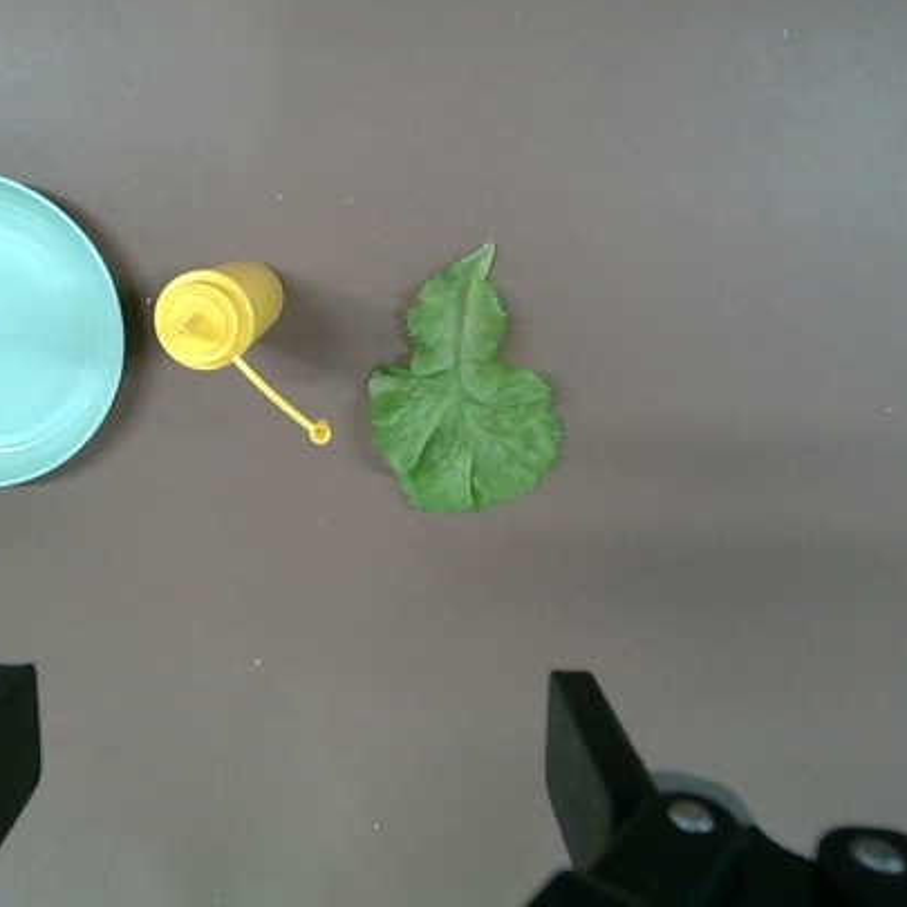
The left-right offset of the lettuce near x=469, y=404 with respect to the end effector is 0.08 m to the right.
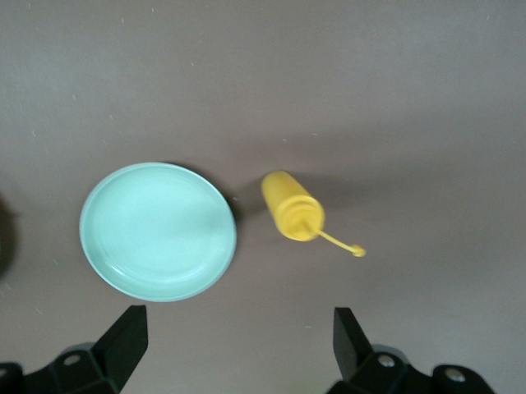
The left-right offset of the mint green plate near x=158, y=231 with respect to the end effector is 0.13 m to the left.
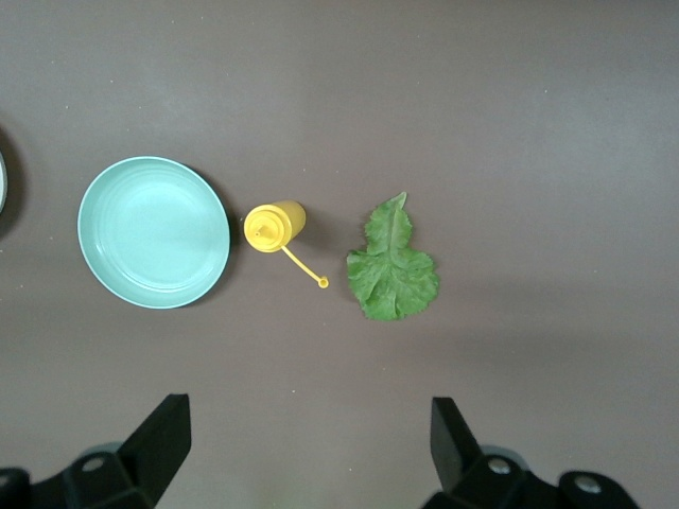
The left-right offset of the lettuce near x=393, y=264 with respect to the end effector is 0.08 m to the right.
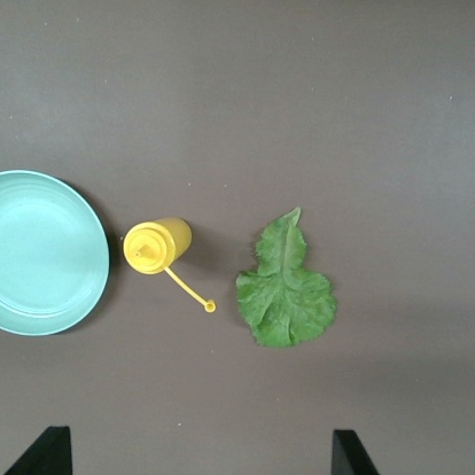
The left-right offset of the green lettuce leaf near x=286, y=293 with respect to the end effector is 0.08 m to the right.
